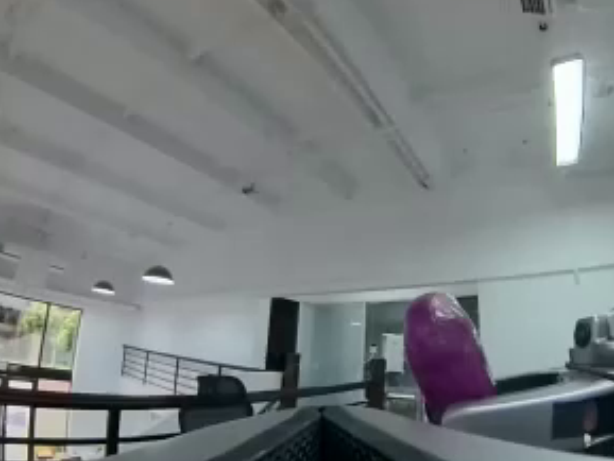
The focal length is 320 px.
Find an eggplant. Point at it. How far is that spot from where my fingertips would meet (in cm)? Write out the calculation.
Where the fingertips would meet: pixel (338, 390), depth ≈ 11.0 cm
Eggplant: pixel (447, 353), depth ≈ 18.5 cm
Forward = object depth - fingertip depth = 18.5 - 11.0 = 7.5 cm
Right of the fingertips ≈ 7.3 cm
Down from the fingertips ≈ 1.5 cm
Distance = √(forward² + right² + down²) = √(7.5² + 7.3² + 1.5²) = 10.6 cm
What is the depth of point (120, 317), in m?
7.56
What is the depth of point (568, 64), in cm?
148.4
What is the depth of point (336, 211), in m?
4.95
